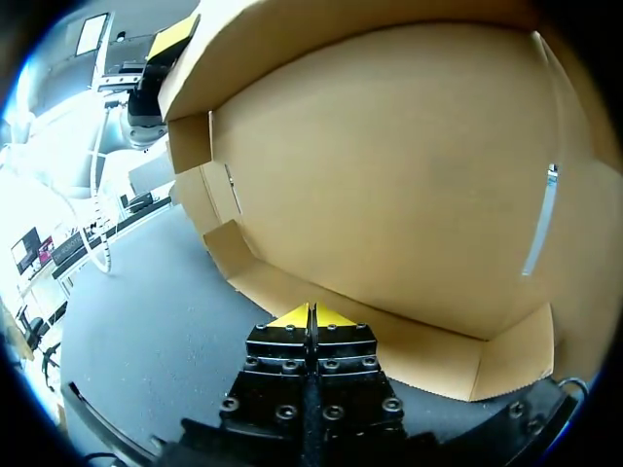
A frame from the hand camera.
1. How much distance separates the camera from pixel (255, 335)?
About 3 in.
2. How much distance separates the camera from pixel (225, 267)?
About 7 in.
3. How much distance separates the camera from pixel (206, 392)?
About 3 in.
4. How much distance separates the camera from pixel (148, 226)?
About 16 in.
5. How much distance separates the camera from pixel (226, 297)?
About 6 in.
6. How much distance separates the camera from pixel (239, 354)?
About 4 in.
